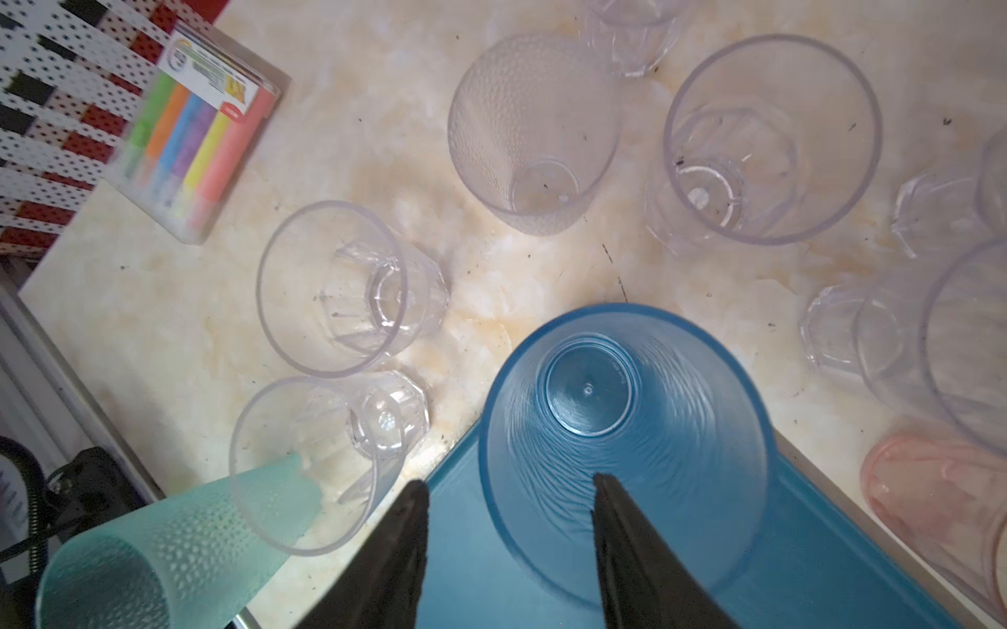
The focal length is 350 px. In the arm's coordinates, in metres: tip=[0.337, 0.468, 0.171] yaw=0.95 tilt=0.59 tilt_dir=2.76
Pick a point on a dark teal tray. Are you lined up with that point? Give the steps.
Dark teal tray: pixel (820, 579)
Going straight down, the gripper lands at: (510, 504)
Error right in the picture ≈ 0.167 m
Error up in the picture ≈ -0.087 m
Picture right, in the arm's axes = (cos(yaw), sin(yaw)) = (cos(0.95), sin(0.95)) = (0.582, 0.813)
Picture up, in the arm's axes = (-sin(yaw), cos(yaw)) = (-0.813, 0.582)
Move = error right × picture right + error up × picture up = 0.167 × (0.582, 0.813) + (-0.087) × (-0.813, 0.582) = (0.168, 0.085) m
New position = tip + move = (0.337, 0.468) + (0.168, 0.085) = (0.505, 0.553) m
Length of the move = √(0.168² + 0.085²) = 0.188 m
Lined up (within 0.02 m)? 0.188 ≥ 0.02, so no
